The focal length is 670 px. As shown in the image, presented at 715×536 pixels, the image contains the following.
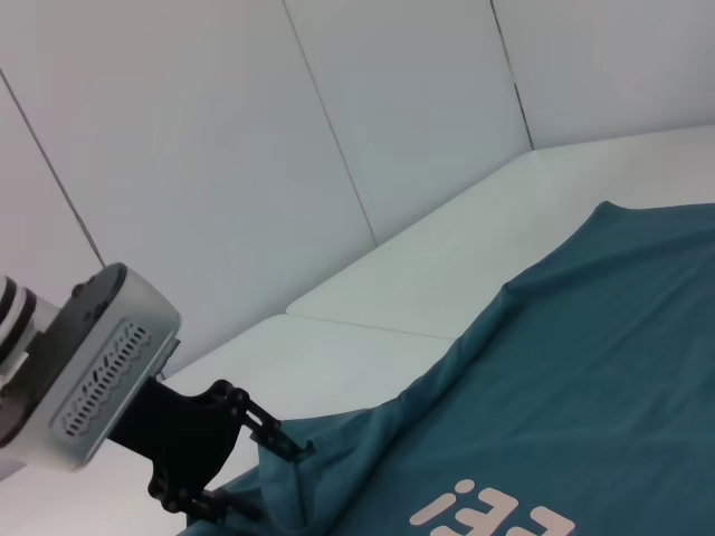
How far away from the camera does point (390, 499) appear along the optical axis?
1.551ft

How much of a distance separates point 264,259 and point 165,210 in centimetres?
15.5

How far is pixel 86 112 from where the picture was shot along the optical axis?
820mm

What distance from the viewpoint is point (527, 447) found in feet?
1.543

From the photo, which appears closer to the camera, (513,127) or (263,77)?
(263,77)

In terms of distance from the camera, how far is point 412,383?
0.595m

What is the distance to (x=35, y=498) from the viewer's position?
70.2cm

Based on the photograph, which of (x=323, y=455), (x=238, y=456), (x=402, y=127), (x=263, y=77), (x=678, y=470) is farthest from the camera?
(x=402, y=127)

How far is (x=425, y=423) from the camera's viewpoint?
54.5 cm

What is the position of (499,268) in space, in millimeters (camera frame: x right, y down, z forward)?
(159, -2, 792)

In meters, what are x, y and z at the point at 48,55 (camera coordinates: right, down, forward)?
(-0.364, -0.249, 0.789)

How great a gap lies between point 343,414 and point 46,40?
555 mm

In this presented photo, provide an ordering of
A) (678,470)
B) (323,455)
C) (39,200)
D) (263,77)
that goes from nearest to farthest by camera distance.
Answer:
(678,470)
(323,455)
(39,200)
(263,77)

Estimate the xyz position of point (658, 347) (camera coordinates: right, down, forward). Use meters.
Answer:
(0.225, 0.059, 0.523)

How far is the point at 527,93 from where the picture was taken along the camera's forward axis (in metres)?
1.200

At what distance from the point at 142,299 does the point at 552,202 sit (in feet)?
2.262

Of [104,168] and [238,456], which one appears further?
[104,168]

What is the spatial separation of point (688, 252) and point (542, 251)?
0.568 feet

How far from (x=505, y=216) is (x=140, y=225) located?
1.628 ft

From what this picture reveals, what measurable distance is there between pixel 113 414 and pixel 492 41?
0.994 meters

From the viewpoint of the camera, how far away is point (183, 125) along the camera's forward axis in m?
0.885

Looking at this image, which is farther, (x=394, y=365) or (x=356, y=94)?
(x=356, y=94)

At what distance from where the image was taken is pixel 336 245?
1035 mm
